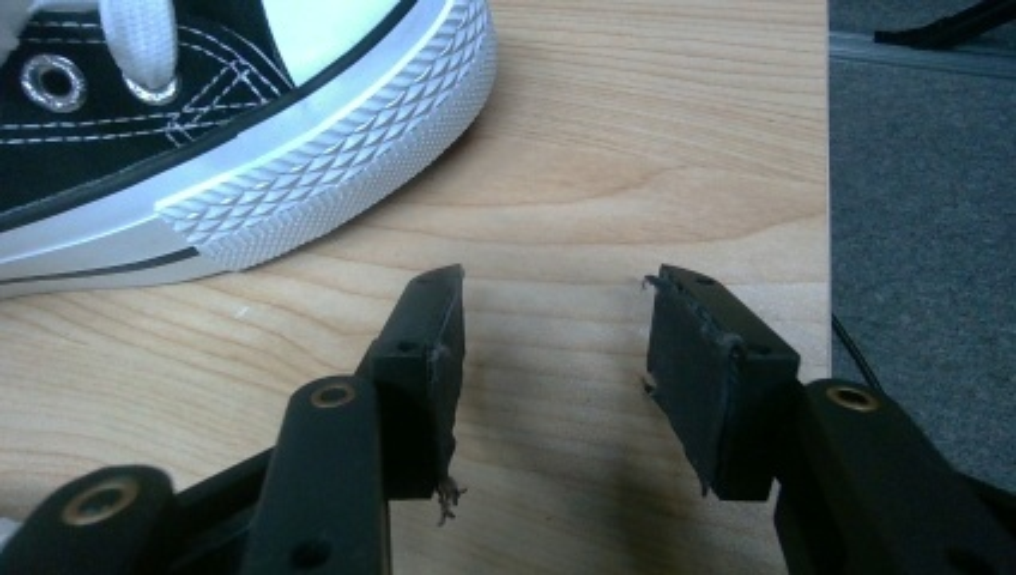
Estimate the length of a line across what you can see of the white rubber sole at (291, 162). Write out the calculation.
Actual span: about 12.2 cm
Edge pixels: (66, 289), (494, 49)
Span in the image = sqrt((494 - 66)^2 + (289 - 49)^2) = 491 px
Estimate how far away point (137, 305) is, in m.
0.130
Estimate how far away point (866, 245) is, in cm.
81.9
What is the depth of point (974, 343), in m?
0.727
